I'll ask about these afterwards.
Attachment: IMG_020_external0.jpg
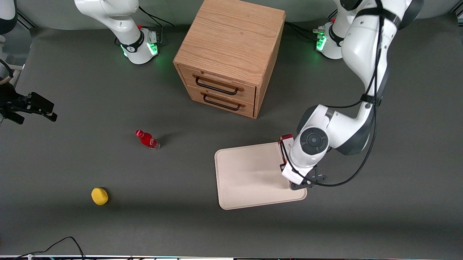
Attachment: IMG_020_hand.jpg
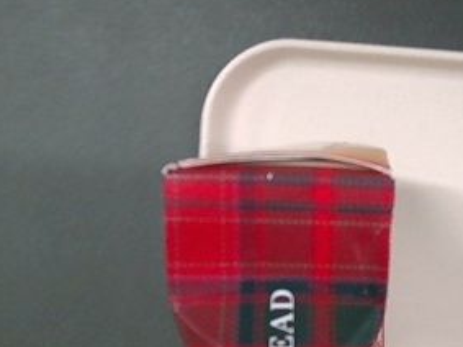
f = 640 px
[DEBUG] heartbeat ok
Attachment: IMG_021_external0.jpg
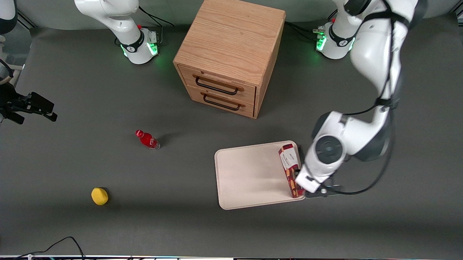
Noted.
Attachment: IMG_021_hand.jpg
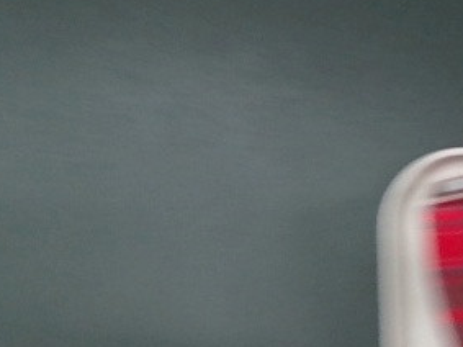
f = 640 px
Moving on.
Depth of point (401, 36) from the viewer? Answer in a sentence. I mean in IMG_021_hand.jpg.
Point (401, 36) sits 283 mm from the camera.
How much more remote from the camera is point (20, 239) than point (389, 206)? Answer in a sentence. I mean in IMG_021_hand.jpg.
The depth gap between point (389, 206) and the farther point (20, 239) is 57 mm.
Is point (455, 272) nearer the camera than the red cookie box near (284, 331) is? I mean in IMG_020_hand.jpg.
no
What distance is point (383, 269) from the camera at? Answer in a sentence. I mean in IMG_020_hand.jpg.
From the lens, point (383, 269) is about 115 mm away.
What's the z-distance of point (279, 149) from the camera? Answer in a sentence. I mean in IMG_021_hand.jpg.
Looking through the camera, point (279, 149) is about 298 mm away.
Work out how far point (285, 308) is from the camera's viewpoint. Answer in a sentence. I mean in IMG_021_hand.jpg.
Point (285, 308) lies at roughly 294 mm from the camera.
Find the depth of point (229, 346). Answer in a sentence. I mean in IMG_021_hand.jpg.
Relative to the camera, point (229, 346) sits at a depth of 301 mm.
